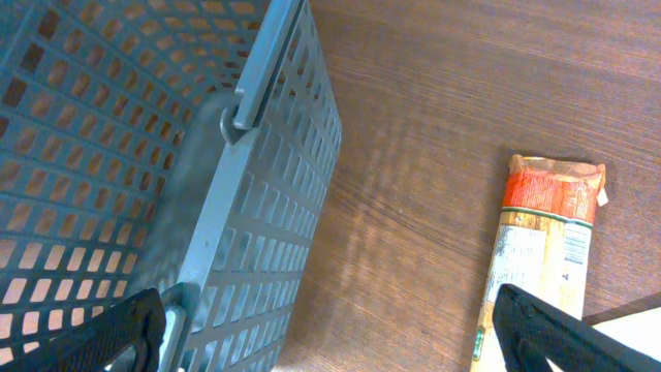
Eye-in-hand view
How far left or right of the fingertips is the grey perforated basket @ (146, 206)? Left: 25.0 cm.
For alignment with the barcode @ (576, 233), would you move the gripper left or right? Right.
fingertips to the barcode @ (576, 233), forward component along the gripper's pointing direction only? 20.6 cm.
